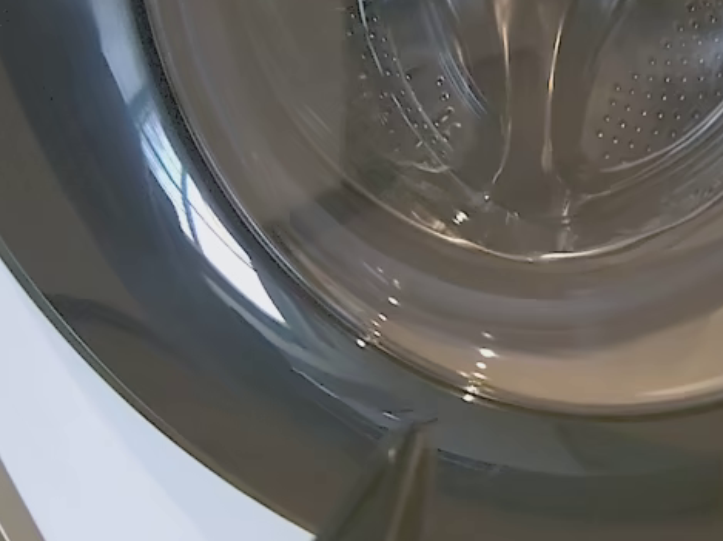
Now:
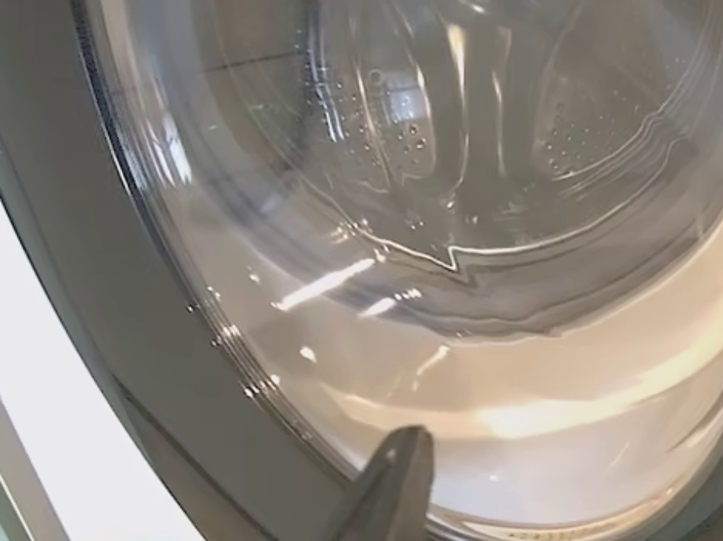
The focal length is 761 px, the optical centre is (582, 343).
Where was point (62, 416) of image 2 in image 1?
[47, 437]
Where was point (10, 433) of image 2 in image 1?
out of view
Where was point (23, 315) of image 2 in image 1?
out of view
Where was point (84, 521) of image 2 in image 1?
out of view
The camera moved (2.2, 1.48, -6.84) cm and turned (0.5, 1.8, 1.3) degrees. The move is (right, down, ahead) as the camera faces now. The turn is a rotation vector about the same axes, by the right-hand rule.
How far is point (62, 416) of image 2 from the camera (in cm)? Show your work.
Same point in image 1: (47, 437)
Lens distortion: too large to triangulate
Depth ≈ 45.4 cm
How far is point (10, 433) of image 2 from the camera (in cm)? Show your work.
Same point in image 1: out of view, so can't triangulate
Depth ≈ 46.5 cm
